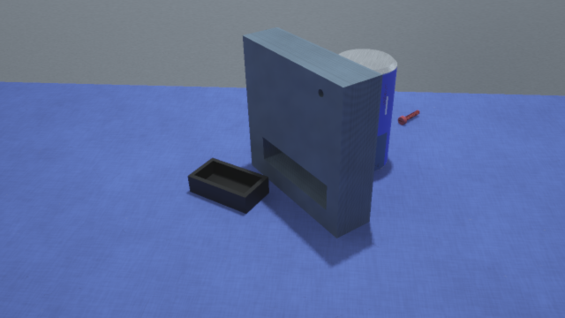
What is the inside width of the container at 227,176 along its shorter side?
3 cm

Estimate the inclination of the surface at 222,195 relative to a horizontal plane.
90 degrees

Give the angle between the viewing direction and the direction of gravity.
57 degrees

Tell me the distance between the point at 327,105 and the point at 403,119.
26 cm

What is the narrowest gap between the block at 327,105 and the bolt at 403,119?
16 cm

